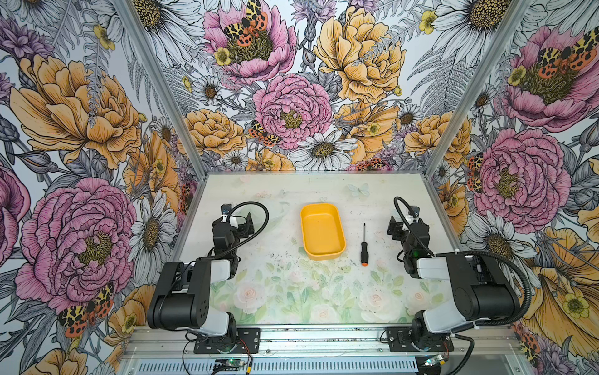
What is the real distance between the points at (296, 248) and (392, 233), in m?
0.38
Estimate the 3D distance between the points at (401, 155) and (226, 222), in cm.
91.9
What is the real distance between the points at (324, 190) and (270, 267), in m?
0.45
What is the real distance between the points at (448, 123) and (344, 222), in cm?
64.1
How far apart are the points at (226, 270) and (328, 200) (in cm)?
59.5
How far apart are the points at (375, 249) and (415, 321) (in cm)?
31.7
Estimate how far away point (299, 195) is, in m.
1.14
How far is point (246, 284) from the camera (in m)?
0.88
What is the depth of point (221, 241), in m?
0.70
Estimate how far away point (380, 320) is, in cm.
79.8
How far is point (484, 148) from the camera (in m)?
0.89
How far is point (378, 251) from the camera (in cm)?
96.7
